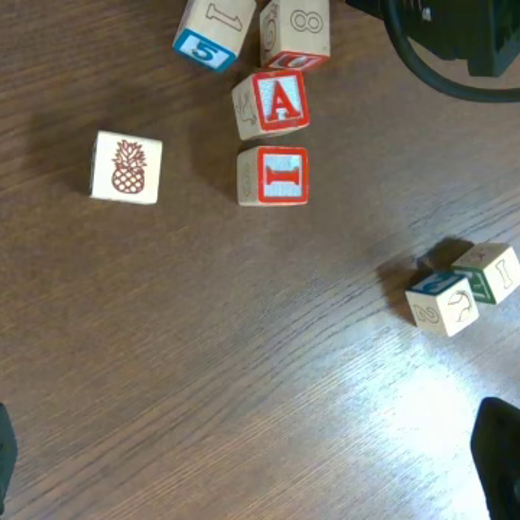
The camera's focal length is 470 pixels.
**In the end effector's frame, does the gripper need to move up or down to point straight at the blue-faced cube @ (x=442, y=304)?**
down

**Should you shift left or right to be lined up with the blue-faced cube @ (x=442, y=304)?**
right

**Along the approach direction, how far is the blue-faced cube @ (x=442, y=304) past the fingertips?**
about 7.2 inches

